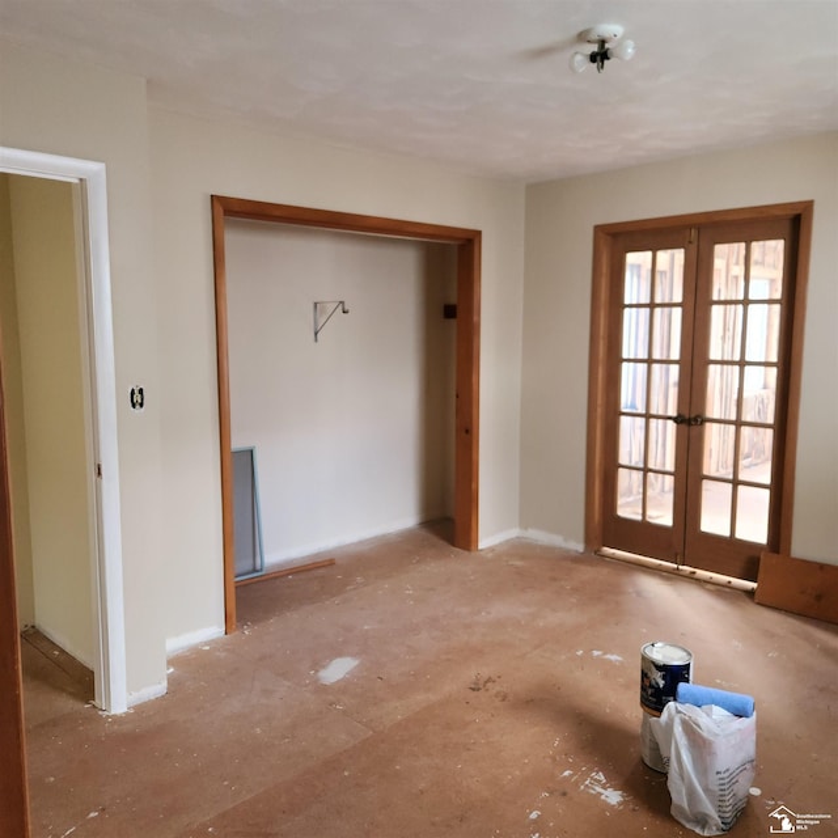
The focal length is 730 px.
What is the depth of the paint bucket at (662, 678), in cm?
251.4
